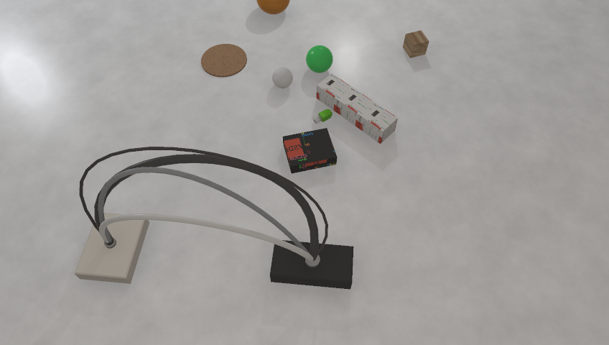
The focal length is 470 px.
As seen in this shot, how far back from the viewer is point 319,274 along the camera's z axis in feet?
2.359

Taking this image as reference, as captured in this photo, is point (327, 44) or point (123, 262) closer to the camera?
point (123, 262)

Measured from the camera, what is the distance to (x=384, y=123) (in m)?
0.873

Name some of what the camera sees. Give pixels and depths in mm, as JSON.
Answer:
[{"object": "coaster", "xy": [223, 60], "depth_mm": 1015}, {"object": "ball", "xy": [282, 77], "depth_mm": 943}, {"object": "box", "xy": [309, 150], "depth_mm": 857}, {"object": "block", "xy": [415, 44], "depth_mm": 996}]

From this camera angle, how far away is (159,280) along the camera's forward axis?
74.7cm

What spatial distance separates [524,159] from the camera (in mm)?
879

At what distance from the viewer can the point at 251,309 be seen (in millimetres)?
722

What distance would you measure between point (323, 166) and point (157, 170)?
0.351m

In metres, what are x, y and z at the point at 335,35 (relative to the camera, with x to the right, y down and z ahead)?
(0.071, -0.312, 1.066)

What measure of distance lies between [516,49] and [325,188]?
1.858 ft

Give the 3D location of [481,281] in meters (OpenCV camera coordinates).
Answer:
(0.283, 0.174, 0.747)

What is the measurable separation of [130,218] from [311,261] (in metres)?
0.274

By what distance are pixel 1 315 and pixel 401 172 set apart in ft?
2.281

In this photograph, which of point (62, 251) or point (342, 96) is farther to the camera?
point (342, 96)

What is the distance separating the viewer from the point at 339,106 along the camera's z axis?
917mm

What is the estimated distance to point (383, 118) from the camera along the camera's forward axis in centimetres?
88.0

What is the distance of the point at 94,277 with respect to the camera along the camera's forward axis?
73.1cm

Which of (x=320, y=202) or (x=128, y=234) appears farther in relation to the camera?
(x=320, y=202)
